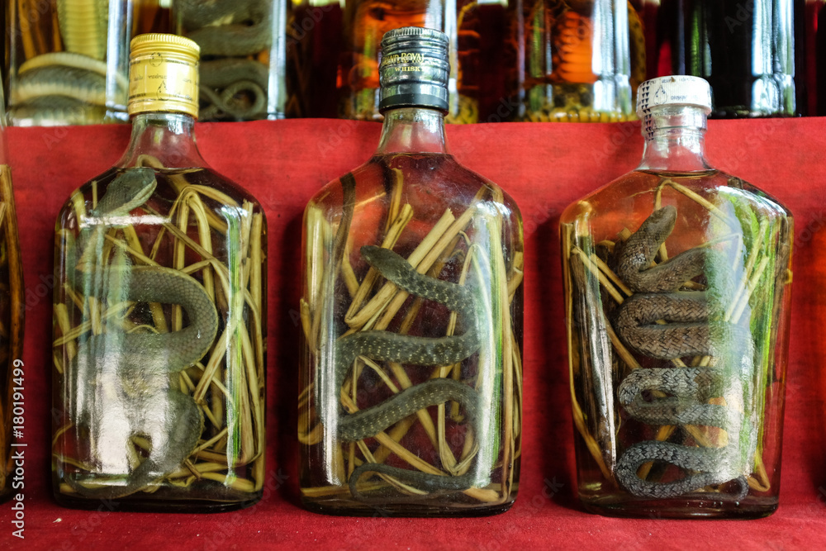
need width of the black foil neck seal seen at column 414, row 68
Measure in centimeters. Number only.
2.8

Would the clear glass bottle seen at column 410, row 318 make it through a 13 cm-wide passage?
yes

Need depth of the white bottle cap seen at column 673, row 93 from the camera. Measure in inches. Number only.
19.0

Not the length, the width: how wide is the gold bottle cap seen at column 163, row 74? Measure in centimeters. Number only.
2.8

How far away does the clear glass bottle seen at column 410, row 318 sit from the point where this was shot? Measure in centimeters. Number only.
45.6

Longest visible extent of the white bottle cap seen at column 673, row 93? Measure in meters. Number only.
0.030

